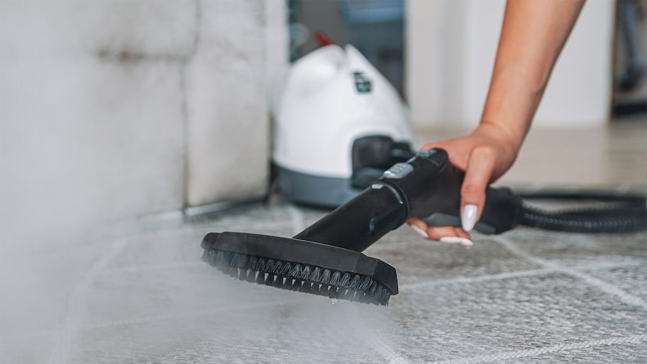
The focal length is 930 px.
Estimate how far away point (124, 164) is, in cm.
115.9
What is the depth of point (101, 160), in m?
1.122
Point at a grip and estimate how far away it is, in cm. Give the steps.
Location: (445, 195)
Edges: (387, 172), (519, 221)
Apparent size = √((519 - 387)² + (221 - 172)²) = 141 px
Real size ≈ 13.5 cm
Depth = focal length · real size / apparent size = 930 · 13.5 / 141 = 89.0 cm
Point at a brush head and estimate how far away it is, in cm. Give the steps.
Location: (301, 266)
Edges: (201, 245), (396, 286)
Apparent size = √((396 - 201)² + (286 - 245)²) = 199 px
Real size ≈ 15.4 cm
Depth = focal length · real size / apparent size = 930 · 15.4 / 199 = 72.0 cm
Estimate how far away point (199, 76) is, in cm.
125.4
